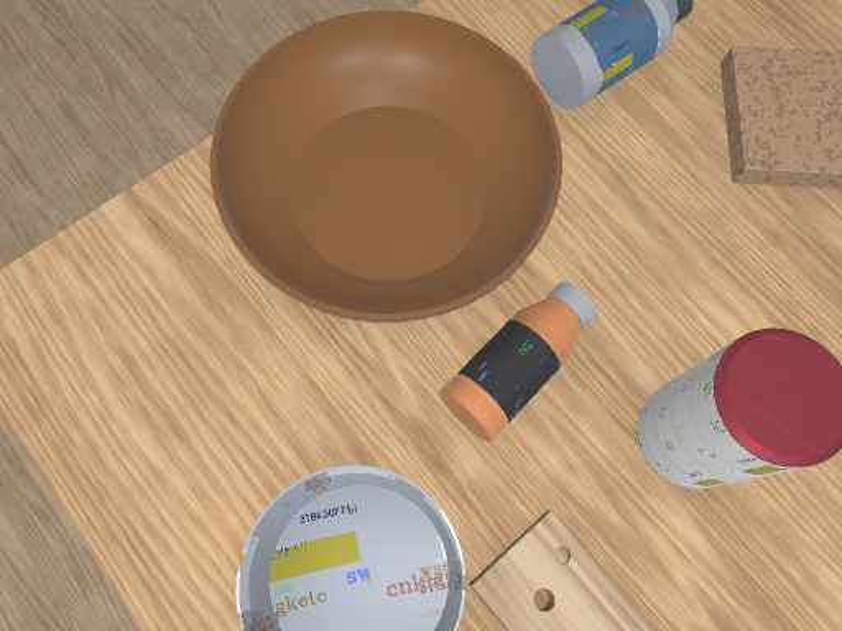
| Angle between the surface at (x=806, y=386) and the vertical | 90 deg |
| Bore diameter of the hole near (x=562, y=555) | 0.4 inches |
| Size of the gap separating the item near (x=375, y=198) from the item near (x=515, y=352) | 0.8 inches |
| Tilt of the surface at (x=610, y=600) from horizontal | 0 deg |
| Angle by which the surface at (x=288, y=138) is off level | 33 deg |
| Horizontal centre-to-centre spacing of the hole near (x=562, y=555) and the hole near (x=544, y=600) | 1.0 inches |
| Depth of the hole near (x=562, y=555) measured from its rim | 0.2 inches |
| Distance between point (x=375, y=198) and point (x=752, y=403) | 10.5 inches |
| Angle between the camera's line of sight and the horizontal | 72 deg |
